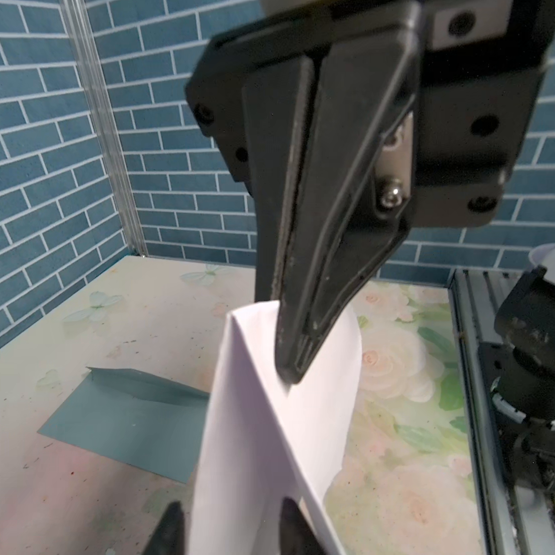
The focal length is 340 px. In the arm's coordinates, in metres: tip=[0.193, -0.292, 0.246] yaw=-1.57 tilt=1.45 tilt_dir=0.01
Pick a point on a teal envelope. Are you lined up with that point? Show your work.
Teal envelope: pixel (125, 423)
Spot straight below the gripper: (225, 515)
Gap right in the picture ≈ -0.150 m
Gap up in the picture ≈ 0.247 m
Picture right, in the arm's axes = (cos(yaw), sin(yaw)) = (cos(-1.57), sin(-1.57)) = (0.001, -1.000)
Picture up, in the arm's axes = (-sin(yaw), cos(yaw)) = (1.000, 0.001)
Move = gap right × picture right + gap up × picture up = -0.150 × (0.001, -1.000) + 0.247 × (1.000, 0.001) = (0.247, 0.150) m
Goal = tip + move = (0.193, -0.292) + (0.247, 0.150) = (0.440, -0.142) m
Length of the move = √(0.247² + 0.150²) = 0.289 m
Lined up (within 0.02 m)? 0.289 ≥ 0.02, so no
